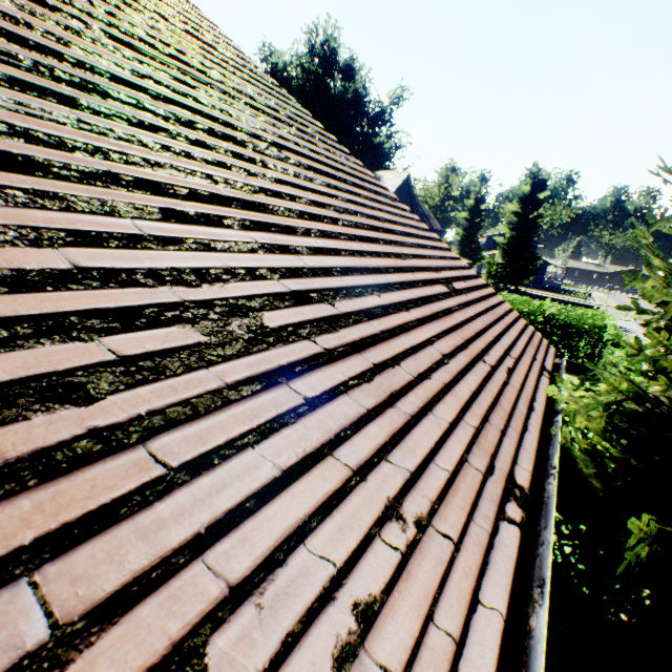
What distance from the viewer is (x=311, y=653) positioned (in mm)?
1015

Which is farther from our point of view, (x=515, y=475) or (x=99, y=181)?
(x=515, y=475)

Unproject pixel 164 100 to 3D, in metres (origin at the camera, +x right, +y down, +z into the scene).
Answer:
(-1.18, -1.62, 2.31)

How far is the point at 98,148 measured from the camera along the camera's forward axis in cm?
164

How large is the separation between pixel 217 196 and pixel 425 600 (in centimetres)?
234

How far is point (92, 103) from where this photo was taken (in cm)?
180

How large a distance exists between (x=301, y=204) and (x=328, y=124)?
167 feet

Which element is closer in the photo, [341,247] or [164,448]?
[164,448]

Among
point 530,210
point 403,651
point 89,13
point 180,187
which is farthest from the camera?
point 530,210

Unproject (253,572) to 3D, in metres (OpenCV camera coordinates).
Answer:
(-0.25, 0.73, 1.04)

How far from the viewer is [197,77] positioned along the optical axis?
2908 mm

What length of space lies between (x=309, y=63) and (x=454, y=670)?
53884 mm

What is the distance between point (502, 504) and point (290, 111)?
4.62 metres

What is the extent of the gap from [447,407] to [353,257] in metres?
1.43

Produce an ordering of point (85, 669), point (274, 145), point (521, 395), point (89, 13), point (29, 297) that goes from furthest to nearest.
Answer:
point (521, 395), point (274, 145), point (89, 13), point (29, 297), point (85, 669)

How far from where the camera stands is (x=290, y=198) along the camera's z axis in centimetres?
272

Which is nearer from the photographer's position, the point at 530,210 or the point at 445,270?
the point at 445,270

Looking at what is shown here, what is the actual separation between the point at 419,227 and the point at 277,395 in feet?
14.3

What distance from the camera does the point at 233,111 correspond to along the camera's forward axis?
117 inches

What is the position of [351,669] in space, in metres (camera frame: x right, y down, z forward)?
(0.05, 1.05, 1.06)

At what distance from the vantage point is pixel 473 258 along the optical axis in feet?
201

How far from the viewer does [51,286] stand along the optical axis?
44.6 inches

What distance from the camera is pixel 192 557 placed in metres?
0.96
